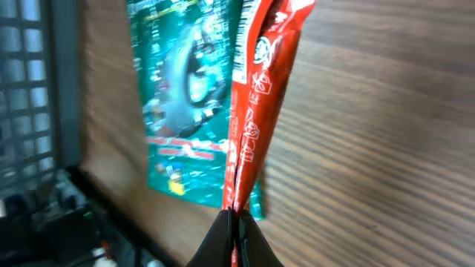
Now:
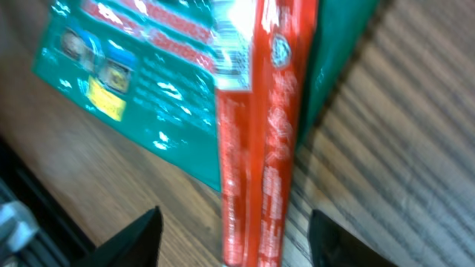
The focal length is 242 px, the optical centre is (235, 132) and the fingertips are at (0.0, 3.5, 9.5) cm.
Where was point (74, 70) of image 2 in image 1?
[162, 178]
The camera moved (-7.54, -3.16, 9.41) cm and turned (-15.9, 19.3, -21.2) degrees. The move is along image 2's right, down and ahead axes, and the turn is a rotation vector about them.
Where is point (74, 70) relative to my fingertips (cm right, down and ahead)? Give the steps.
Same point in image 1: (162, 178)
Lens distortion: small, but the parallax is too slight for a reliable depth
Depth ≈ 12.0 cm
Right of the camera ≈ -8.1 cm
Down from the camera ≈ -3.2 cm
From the fingertips = (right, down, depth) - fingertips = (-8.1, -3.2, 12.0) - (0.0, 3.5, 9.5) = (-8.1, -6.7, 2.5) cm
Would closing now pinch that exact spot? no
